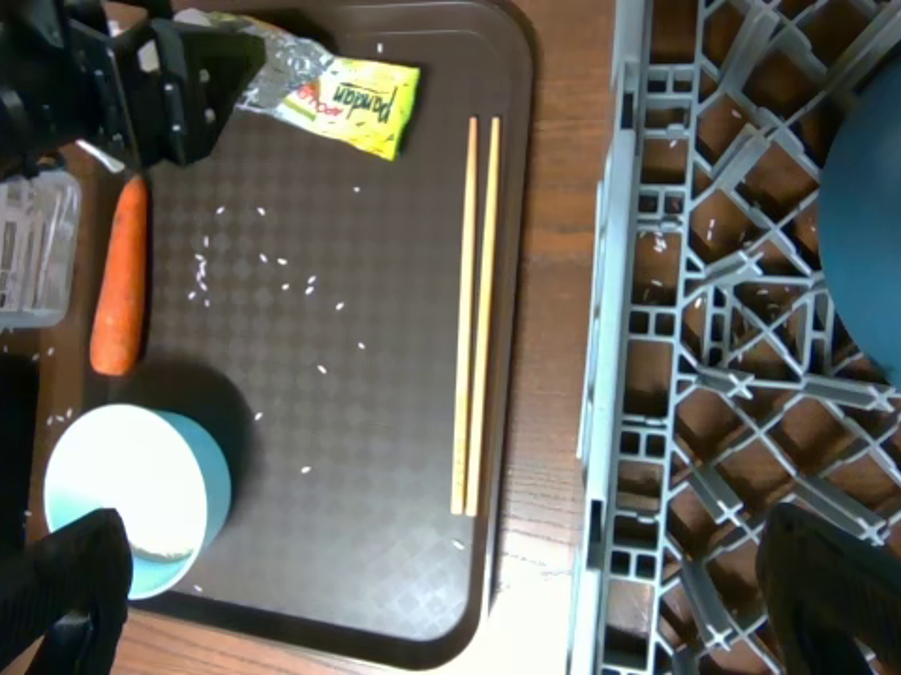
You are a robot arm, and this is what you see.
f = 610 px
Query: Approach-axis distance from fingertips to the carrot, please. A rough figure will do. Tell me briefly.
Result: Close to 0.31 m.
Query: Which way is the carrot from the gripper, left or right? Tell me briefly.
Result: Left.
